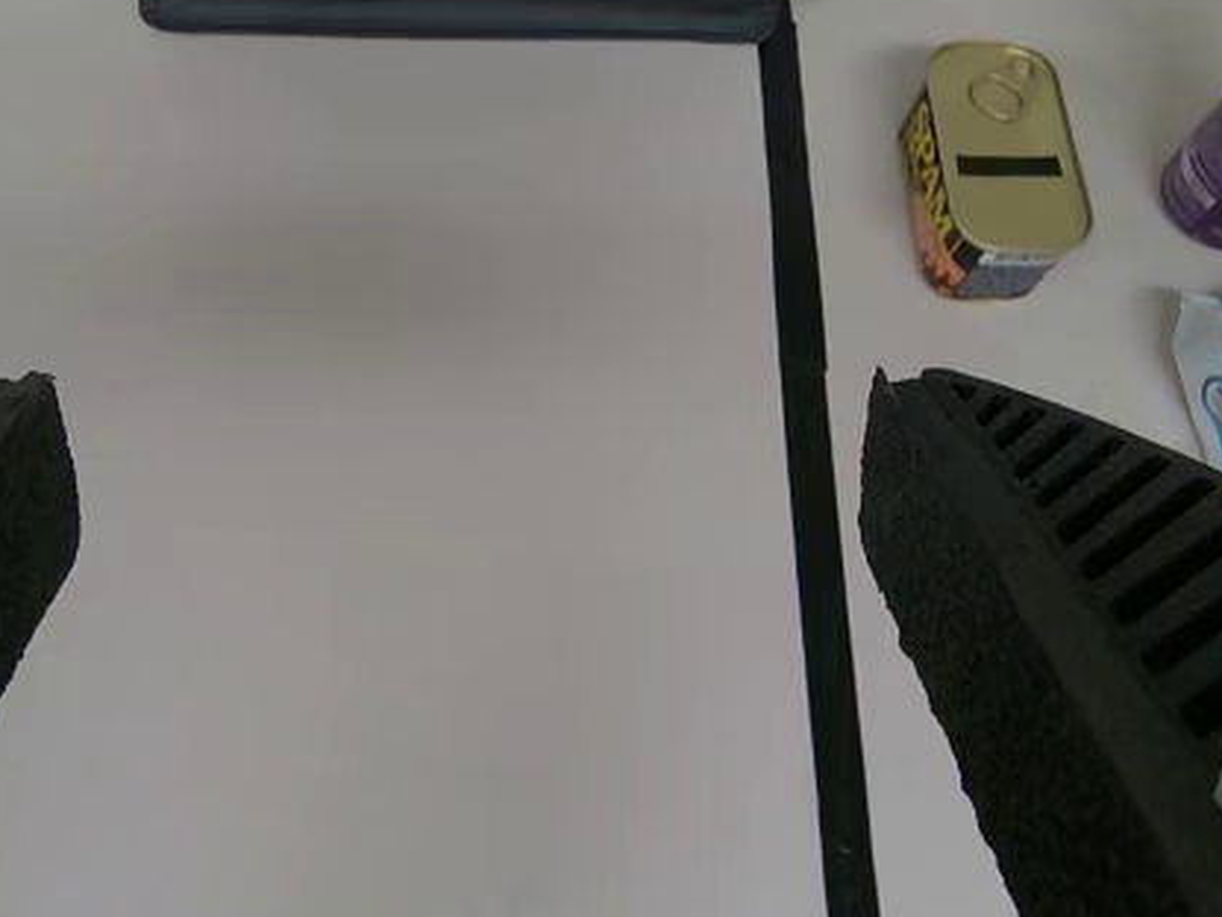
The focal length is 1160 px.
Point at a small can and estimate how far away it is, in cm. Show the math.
Pixel: (997, 183)
Edge pixels: (979, 43), (1011, 294)
Size in the image = √((1011 - 979)² + (294 - 43)²) = 253 px
Real size ≈ 10.7 cm
Depth = focal length · real size / size in the image = 1160 · 10.7 / 253 = 49.1 cm
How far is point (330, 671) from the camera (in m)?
0.420
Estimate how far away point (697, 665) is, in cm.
42.3
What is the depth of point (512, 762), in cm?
40.8
